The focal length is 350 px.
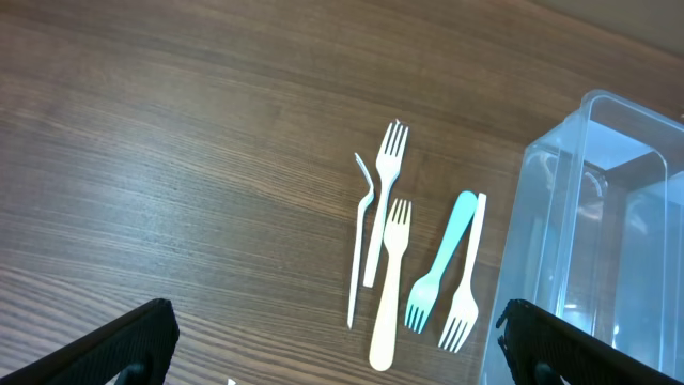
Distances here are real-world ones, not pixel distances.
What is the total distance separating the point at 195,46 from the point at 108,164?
15.4 centimetres

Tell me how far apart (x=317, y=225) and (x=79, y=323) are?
215mm

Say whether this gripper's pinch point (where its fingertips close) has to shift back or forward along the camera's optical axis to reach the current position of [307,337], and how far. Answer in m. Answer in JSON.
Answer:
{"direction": "forward", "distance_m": 0.213}

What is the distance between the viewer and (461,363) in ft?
1.063

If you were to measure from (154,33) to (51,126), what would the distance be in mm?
139

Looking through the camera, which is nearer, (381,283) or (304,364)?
(304,364)

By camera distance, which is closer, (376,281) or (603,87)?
(376,281)

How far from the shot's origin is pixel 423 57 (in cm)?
42.4

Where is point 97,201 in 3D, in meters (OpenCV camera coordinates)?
(-0.222, 0.008, 0.312)

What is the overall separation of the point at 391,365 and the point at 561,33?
1.600 ft

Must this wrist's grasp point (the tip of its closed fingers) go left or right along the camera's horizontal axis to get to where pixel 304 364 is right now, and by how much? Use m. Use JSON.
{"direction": "left", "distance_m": 0.032}

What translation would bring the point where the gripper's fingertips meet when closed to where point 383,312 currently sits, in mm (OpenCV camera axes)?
(39, 77, 226)

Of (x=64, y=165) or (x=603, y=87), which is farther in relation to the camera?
(x=603, y=87)

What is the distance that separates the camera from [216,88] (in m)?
0.365

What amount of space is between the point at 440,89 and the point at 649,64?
332 millimetres

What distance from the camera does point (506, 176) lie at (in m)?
0.394

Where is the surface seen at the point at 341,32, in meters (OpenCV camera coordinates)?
(-0.001, -0.192, 0.414)

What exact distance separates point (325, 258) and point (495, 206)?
196 millimetres

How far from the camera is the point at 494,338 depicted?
13.22 inches

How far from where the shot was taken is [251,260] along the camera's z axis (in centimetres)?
32.0

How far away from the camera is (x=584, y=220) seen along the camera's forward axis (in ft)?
1.284

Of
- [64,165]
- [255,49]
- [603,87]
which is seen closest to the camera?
[64,165]

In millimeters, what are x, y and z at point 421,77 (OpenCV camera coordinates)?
(95, -138, 414)

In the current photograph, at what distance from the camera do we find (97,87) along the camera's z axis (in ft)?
1.127

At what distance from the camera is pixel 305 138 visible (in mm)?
365

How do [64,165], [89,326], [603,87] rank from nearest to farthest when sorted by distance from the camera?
[89,326]
[64,165]
[603,87]

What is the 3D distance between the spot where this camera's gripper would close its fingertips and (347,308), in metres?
0.238
